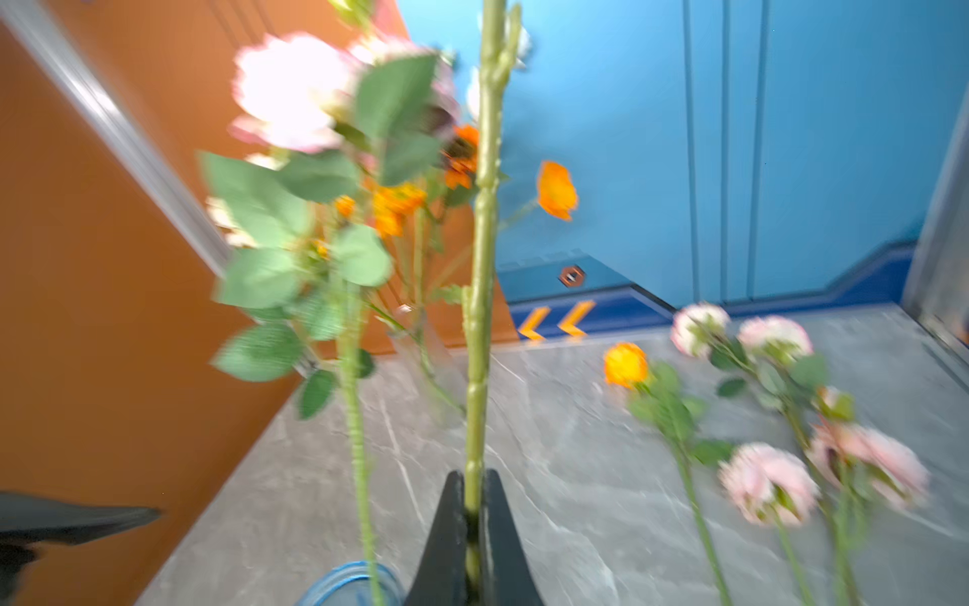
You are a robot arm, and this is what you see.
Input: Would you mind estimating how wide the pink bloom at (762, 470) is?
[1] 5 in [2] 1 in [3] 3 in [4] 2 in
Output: [3]
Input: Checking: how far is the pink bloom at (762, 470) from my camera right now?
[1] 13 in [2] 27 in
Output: [1]
